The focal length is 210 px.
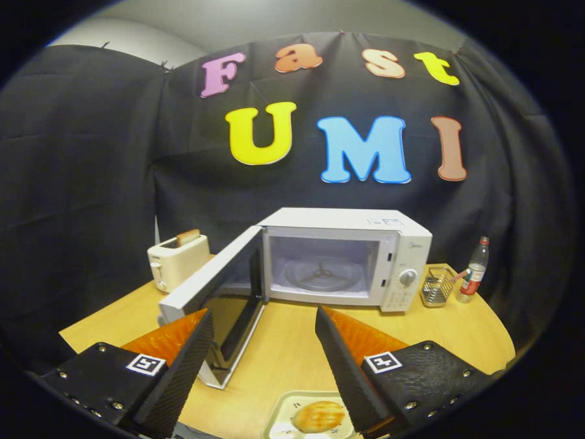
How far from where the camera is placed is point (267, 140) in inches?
31.87

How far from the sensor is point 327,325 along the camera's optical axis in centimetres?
11.5

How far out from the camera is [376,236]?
412 mm

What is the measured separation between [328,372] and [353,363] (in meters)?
0.305

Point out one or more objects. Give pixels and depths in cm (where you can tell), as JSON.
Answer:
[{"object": "food", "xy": [319, 415]}, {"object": "open microwave", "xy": [343, 259], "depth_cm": 66.5}]

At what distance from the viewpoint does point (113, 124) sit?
58.9cm

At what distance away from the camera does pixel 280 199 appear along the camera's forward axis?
0.846 m

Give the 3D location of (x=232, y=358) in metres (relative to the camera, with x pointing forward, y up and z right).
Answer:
(0.271, -0.264, -0.091)

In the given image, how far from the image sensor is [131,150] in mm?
726

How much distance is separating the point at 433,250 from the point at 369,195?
36.8 cm

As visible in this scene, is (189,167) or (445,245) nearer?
(445,245)

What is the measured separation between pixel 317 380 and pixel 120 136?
1.165m

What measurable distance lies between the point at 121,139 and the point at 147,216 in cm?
45.9

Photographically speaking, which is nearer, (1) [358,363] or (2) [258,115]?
(1) [358,363]

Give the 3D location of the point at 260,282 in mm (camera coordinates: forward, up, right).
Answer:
(472, -169, -72)

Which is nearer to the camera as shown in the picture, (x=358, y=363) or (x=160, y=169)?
(x=358, y=363)

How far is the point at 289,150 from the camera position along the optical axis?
802mm

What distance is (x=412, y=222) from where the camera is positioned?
1.573ft
